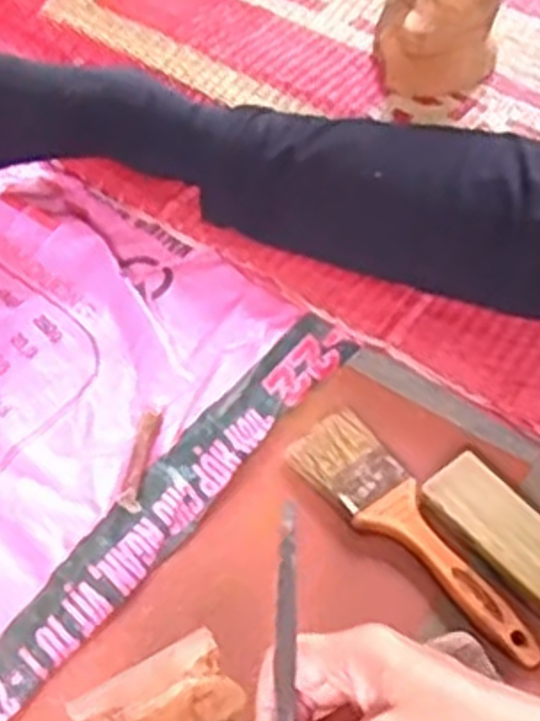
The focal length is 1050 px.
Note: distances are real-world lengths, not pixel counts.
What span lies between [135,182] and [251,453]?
0.243 meters

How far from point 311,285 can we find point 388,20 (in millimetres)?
254

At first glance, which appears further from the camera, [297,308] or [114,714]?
[297,308]

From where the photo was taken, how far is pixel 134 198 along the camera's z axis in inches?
29.71

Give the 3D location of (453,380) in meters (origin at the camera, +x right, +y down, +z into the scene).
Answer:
(0.113, 0.013, 0.657)

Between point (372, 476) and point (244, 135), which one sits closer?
point (372, 476)

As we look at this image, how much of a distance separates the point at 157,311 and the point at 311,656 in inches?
12.10

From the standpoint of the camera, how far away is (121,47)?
84.8 cm

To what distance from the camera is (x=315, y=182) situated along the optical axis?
2.217ft

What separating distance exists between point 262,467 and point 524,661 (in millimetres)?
184

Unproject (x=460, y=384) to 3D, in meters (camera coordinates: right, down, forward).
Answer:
(0.117, 0.016, 0.655)

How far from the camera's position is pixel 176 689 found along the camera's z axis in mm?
454

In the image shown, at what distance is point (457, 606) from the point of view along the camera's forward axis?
1.858 feet

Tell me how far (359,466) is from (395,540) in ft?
0.162

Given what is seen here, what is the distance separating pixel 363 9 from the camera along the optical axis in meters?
0.891

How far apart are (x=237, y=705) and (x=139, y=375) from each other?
9.58 inches

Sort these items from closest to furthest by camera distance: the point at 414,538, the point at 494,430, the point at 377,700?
the point at 377,700 → the point at 414,538 → the point at 494,430

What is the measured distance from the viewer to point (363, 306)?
0.688 meters

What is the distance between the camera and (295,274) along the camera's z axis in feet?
2.309

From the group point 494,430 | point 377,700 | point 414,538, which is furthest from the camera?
point 494,430

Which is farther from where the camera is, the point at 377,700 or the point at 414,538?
the point at 414,538

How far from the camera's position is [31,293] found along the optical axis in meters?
0.689

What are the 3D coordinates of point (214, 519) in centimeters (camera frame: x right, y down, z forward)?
(-3.2, 9.2, 60.3)
